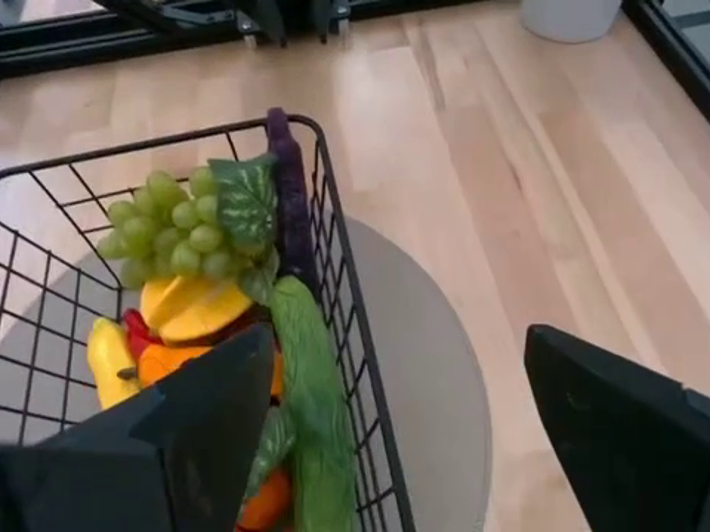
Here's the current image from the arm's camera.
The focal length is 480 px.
Prompt: I want to know how far the point at (462, 154) is from the camera. Report lengths in mm. Leave out the unit.
Response: 441

Prompt: Along the viewing direction, how far away is the cucumber at pixel (311, 390) in mm? Leave out the unit.
Response: 261

Prompt: The point at (59, 466) nearer to the lens than the point at (250, 246)? (Y/N)
Response: Y

Prompt: How far is the eggplant at pixel (292, 194) from me, looking through this camera in mm? Leave out the unit.
Response: 311

